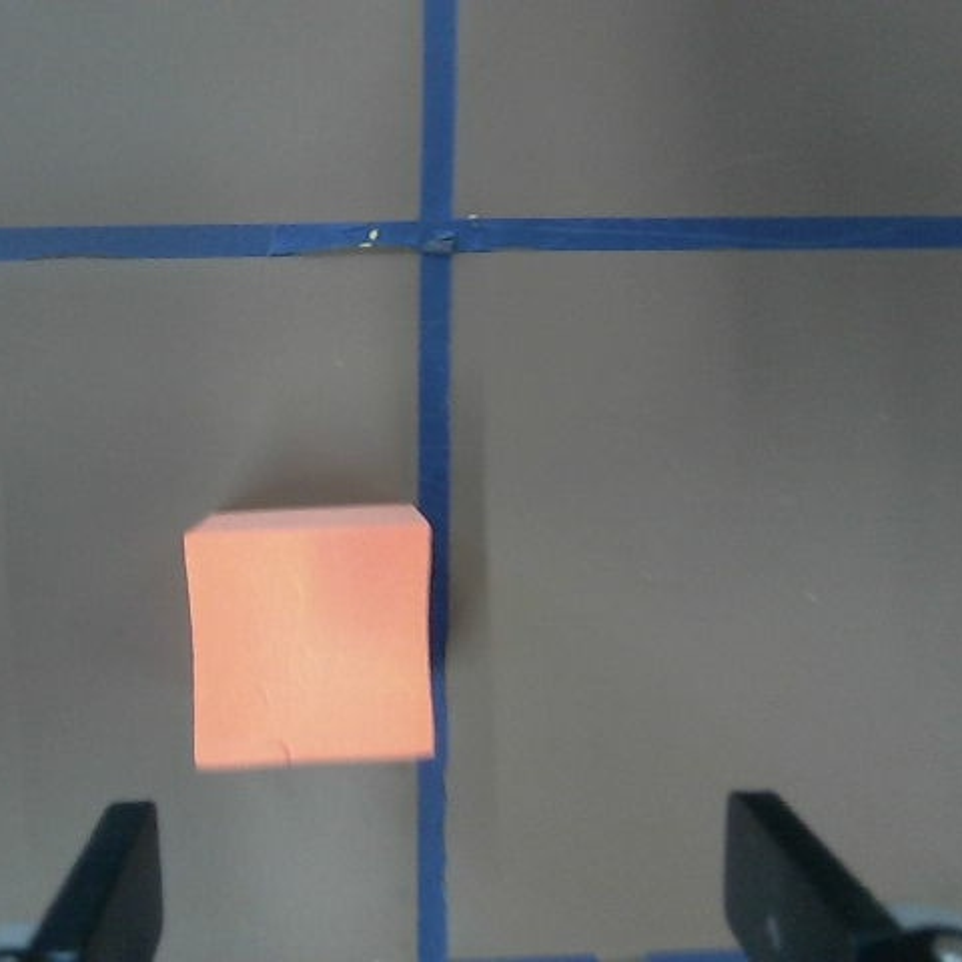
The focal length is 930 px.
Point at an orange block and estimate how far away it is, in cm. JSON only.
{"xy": [307, 596], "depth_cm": 22.9}
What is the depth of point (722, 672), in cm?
29.7
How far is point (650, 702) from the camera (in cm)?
29.7
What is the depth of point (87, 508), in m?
0.284
